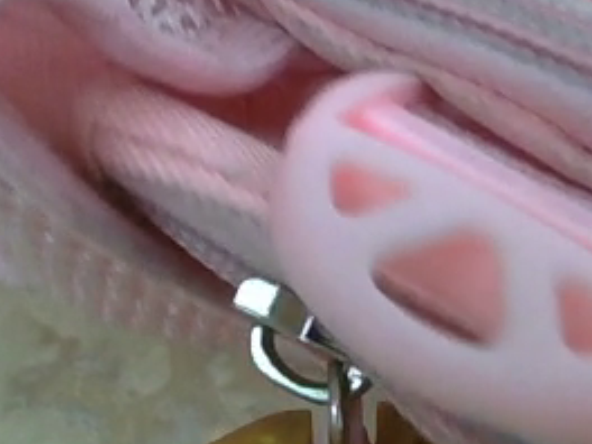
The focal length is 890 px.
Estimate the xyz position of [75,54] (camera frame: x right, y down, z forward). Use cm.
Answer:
(-1.7, -1.3, 6.7)

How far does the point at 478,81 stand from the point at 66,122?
0.104 ft

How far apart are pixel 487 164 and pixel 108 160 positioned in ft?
0.097

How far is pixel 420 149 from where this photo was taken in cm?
5.9

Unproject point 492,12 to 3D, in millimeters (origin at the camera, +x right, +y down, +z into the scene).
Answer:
(15, -16, 66)

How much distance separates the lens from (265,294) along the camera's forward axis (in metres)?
0.070

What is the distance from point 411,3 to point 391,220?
21mm

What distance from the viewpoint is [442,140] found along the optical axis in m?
0.062

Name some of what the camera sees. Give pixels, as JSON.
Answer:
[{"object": "metal zip ring", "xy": [306, 359]}]

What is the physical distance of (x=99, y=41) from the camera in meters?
0.067

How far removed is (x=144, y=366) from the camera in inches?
7.04

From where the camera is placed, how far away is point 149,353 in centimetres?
18.1

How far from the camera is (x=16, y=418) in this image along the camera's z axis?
172mm

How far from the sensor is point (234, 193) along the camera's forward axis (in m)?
0.067

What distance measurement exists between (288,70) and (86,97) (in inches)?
0.69
